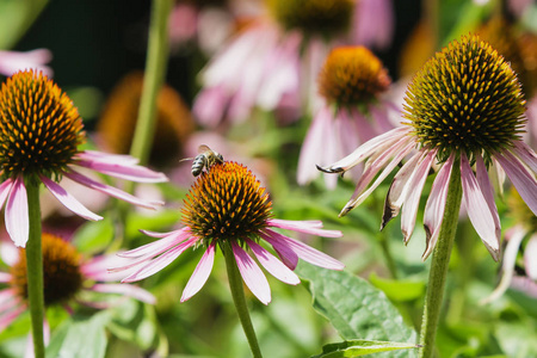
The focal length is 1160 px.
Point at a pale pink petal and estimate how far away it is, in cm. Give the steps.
Position in the image: (437, 205)
Edge pixels: (424, 260), (451, 154)
Apparent size = √((451 - 424)² + (260 - 154)²) = 109 px
True size ≈ 3.4 cm
Depth = focal length × true size / apparent size = 1160 × 3.4 / 109 = 36.2 cm
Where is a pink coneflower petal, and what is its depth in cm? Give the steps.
Position in the image: (479, 209)
Edge pixels: (461, 153), (497, 260)
Apparent size = √((497 - 461)² + (260 - 153)²) = 113 px
True size ≈ 3.4 cm
Depth = focal length × true size / apparent size = 1160 × 3.4 / 113 = 34.9 cm
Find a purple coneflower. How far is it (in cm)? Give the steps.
Position in the image: (233, 232)
Edge pixels: (121, 255), (340, 234)
Apparent size = √((340 - 121)² + (255 - 234)²) = 220 px
True size ≈ 7.2 cm
Depth = focal length × true size / apparent size = 1160 × 7.2 / 220 = 38.0 cm
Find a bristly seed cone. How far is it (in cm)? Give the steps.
Position in the image: (465, 100)
Edge pixels: (413, 127), (516, 75)
Apparent size = √((516 - 413)² + (127 - 75)²) = 115 px
True size ≈ 3.8 cm
Depth = focal length × true size / apparent size = 1160 × 3.8 / 115 = 38.3 cm
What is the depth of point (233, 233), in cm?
37.4
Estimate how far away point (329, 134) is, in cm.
49.5
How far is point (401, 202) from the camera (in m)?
0.36
